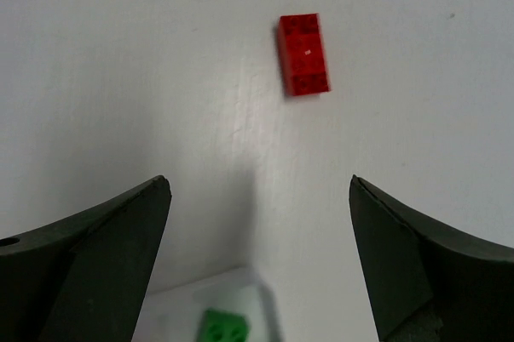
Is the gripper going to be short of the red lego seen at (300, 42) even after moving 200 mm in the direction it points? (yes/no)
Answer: no
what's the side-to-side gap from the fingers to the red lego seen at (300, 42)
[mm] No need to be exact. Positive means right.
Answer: +27
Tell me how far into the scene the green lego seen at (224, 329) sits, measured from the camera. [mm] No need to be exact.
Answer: 237
